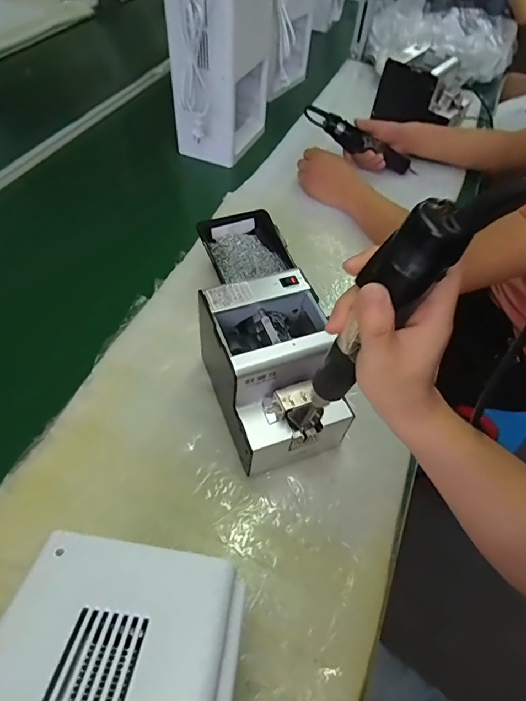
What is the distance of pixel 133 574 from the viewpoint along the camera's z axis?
0.274 metres

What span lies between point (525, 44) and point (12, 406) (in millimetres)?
2054

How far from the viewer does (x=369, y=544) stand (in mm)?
476

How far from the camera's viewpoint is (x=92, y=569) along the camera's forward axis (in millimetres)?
272

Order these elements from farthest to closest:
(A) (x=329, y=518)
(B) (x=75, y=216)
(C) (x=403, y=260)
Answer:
(B) (x=75, y=216), (A) (x=329, y=518), (C) (x=403, y=260)

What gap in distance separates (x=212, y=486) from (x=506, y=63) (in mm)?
1517

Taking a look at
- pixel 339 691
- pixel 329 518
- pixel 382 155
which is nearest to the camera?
pixel 339 691

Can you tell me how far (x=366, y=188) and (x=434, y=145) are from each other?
0.863ft

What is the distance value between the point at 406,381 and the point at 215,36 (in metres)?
0.743

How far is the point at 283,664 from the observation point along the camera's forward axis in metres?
0.406

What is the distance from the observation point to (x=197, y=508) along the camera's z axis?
1.610ft

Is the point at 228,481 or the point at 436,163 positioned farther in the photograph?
the point at 436,163

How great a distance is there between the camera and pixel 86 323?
802 mm

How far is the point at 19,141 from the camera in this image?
3.648 ft

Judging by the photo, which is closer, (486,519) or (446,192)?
(486,519)

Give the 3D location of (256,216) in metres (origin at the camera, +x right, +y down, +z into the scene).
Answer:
(-0.011, -0.223, 0.714)

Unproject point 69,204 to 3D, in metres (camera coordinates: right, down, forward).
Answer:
(-0.352, -0.267, 0.782)

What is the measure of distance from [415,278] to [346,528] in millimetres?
333

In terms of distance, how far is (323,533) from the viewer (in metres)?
0.476

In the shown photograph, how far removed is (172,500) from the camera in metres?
0.495

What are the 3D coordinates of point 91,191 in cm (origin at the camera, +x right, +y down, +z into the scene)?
(-31.2, -29.0, 78.3)

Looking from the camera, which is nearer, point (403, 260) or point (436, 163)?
point (403, 260)

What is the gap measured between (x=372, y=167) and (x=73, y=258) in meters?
0.628
